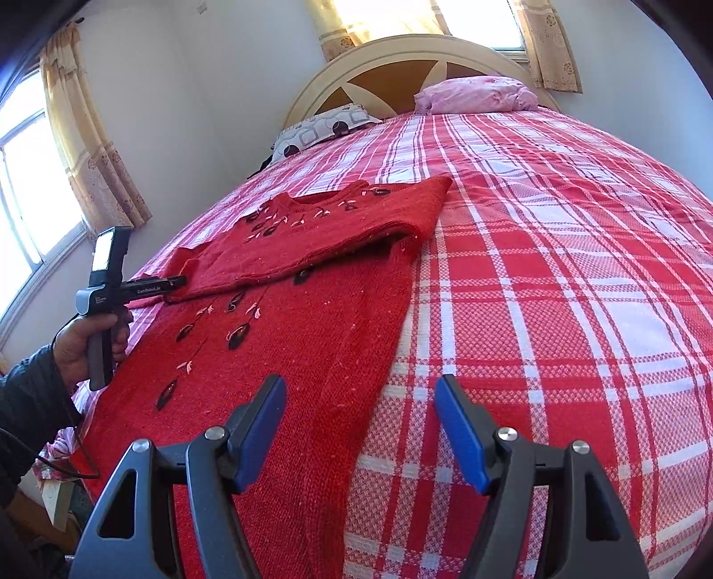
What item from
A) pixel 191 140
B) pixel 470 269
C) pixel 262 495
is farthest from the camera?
pixel 191 140

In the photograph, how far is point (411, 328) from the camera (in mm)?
159

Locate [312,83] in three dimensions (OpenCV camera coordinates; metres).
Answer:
(-0.310, -1.472, 1.333)

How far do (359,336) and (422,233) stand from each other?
100 mm

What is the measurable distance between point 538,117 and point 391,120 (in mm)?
729

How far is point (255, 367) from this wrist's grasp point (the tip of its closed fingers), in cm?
8.8

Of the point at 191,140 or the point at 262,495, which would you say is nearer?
the point at 262,495

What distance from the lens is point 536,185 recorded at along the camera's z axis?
27.1cm

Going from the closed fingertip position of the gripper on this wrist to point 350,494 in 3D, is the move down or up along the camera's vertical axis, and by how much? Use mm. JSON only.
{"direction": "down", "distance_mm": 46}

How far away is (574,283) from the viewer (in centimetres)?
13.9

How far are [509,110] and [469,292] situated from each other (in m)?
1.235

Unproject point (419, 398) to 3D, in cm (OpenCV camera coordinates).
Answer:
(2.9, 4.4, 12.4)

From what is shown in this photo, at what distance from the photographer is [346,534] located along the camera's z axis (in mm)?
87

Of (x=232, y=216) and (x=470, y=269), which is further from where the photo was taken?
(x=232, y=216)

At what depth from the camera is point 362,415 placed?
0.119 meters

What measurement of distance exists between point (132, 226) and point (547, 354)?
171.3 cm

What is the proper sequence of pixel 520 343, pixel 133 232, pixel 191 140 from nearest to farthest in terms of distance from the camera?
pixel 520 343
pixel 133 232
pixel 191 140

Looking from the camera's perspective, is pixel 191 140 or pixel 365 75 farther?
pixel 191 140

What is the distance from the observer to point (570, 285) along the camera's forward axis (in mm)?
140

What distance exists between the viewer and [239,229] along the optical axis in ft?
1.487

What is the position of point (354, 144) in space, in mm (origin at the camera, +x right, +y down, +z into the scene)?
(-18, -560, 828)

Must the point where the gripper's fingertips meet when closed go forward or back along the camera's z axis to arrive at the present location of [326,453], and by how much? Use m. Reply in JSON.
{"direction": "back", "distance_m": 0.028}

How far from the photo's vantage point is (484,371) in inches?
4.79

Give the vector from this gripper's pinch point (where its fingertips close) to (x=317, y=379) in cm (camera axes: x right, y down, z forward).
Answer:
(-2.4, 0.4, 1.9)

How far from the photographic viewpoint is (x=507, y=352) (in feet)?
0.408

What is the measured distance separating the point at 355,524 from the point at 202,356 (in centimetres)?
19.3

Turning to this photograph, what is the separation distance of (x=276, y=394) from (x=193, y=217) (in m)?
2.019
